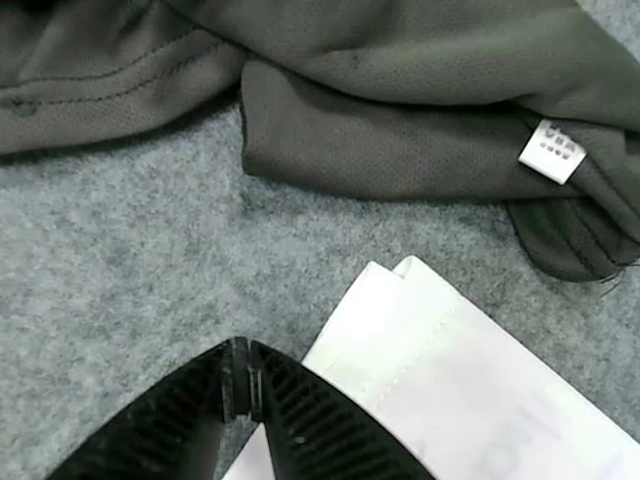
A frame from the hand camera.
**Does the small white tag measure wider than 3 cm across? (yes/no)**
No.

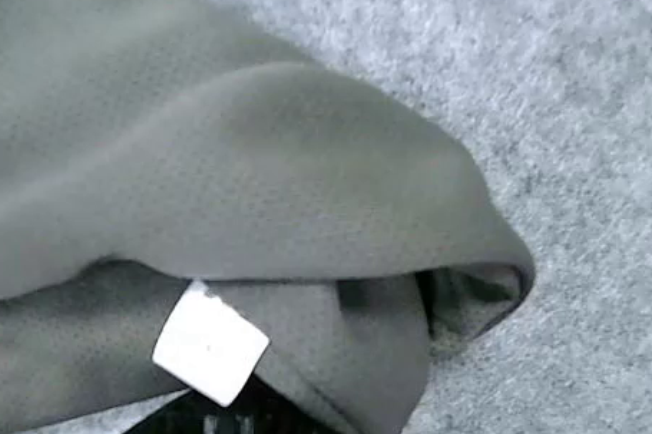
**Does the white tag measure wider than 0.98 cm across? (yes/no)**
Yes.

